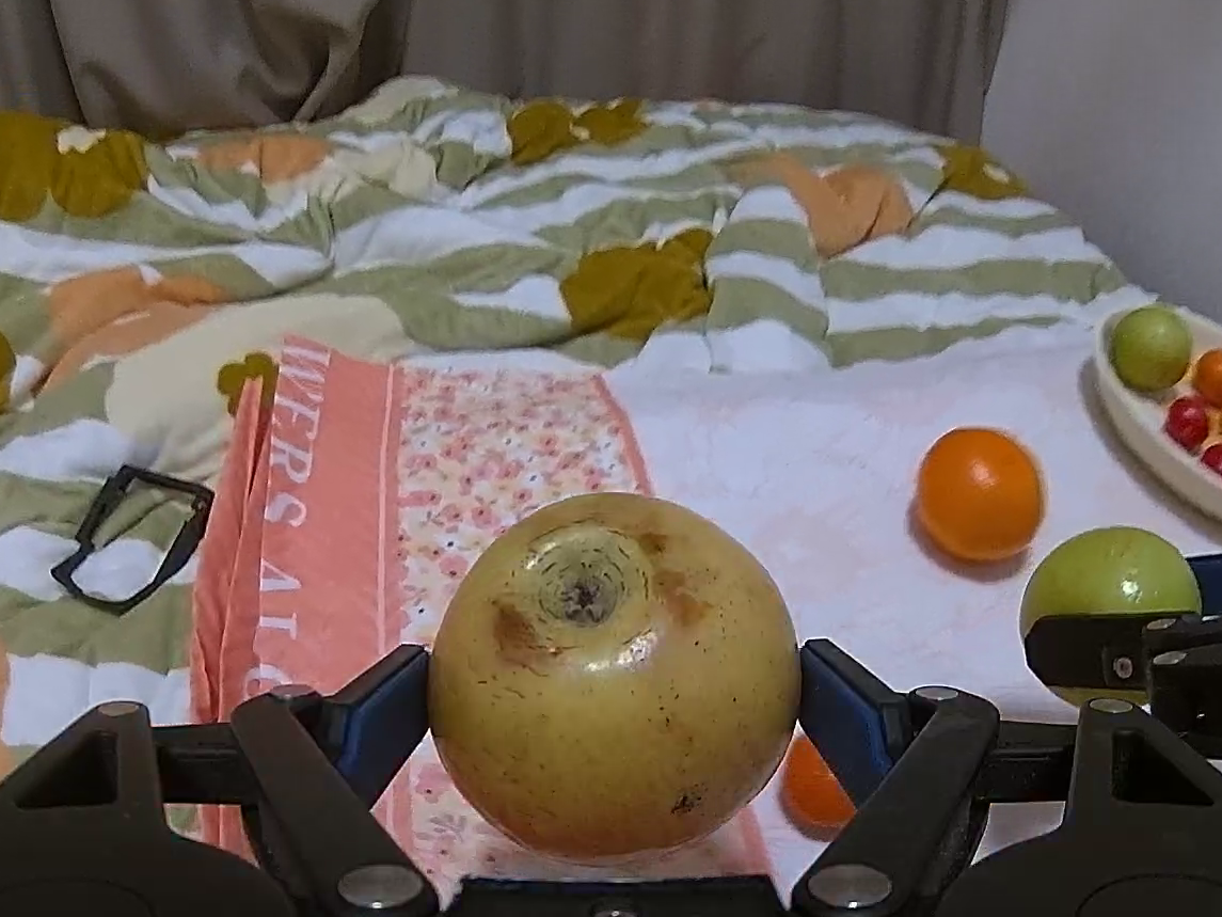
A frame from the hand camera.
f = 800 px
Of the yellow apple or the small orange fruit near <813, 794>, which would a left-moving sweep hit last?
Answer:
the yellow apple
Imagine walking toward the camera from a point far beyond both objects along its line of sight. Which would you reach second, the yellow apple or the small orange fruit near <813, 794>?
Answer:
the yellow apple
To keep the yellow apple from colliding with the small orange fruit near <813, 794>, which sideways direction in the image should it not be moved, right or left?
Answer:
right
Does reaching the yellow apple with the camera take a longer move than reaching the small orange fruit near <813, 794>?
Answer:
no
